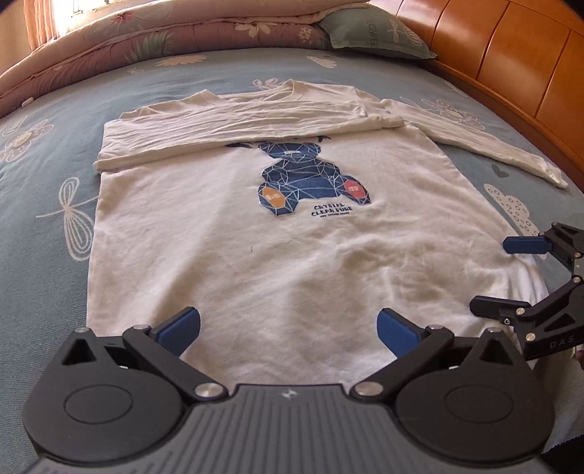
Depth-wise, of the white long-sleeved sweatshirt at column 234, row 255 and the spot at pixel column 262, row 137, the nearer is the white long-sleeved sweatshirt at column 234, row 255.
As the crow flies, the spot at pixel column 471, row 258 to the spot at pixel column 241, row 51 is 0.834 metres.
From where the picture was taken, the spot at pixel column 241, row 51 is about 0.678 metres away.
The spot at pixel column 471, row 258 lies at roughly 0.208 metres from the camera.
